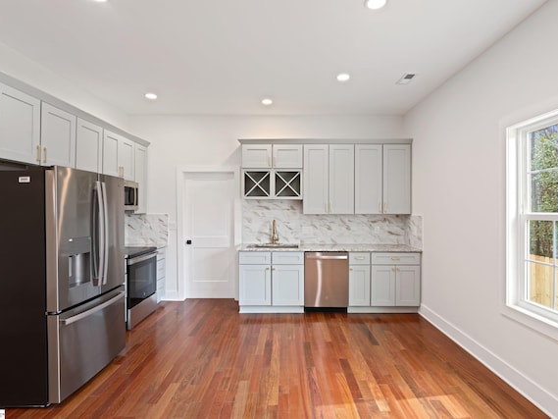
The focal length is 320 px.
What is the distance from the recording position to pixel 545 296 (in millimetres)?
2286

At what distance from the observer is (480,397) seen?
2.27 m

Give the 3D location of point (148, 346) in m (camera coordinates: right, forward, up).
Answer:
(-1.32, 3.27, -1.40)

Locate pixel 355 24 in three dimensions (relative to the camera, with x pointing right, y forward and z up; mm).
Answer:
(588, 2400, 1421)

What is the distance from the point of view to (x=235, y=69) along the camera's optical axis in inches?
126

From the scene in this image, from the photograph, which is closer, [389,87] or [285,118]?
[389,87]

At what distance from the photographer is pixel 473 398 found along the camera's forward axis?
7.41ft

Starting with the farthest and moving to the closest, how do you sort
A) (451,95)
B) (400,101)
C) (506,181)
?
(400,101) → (451,95) → (506,181)

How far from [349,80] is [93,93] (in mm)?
3097

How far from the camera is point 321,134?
15.7 ft

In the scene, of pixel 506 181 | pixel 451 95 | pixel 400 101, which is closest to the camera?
pixel 506 181

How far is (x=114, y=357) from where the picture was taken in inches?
116

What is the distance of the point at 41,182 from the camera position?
225cm

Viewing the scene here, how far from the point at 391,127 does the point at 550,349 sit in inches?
137

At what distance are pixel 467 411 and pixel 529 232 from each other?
1.42 meters

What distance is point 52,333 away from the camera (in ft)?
7.44

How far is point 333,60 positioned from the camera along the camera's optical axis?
9.78 ft

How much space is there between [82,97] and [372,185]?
3.85 meters

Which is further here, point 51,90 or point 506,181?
point 51,90

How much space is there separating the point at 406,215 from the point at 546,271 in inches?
95.5

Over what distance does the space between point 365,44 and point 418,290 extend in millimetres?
3113

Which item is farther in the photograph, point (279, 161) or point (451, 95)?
point (279, 161)

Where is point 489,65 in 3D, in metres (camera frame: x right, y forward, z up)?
(1.84, 2.68, 1.26)
